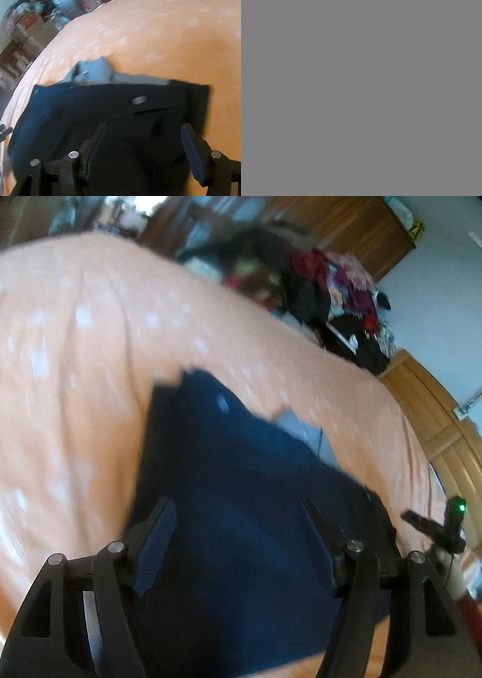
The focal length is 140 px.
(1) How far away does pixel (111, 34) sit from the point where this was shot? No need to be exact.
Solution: 46 centimeters
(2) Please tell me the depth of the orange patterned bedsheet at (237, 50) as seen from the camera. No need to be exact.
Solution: 18 centimeters
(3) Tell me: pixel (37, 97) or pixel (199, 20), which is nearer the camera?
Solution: pixel (199, 20)
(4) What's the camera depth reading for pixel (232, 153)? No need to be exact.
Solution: 12 centimeters
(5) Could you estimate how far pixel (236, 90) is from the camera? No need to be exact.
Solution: 15 centimeters
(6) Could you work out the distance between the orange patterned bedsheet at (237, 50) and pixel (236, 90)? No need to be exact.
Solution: 9 centimeters
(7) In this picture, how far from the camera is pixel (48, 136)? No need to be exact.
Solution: 29 centimeters
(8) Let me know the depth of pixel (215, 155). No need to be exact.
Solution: 7 centimeters
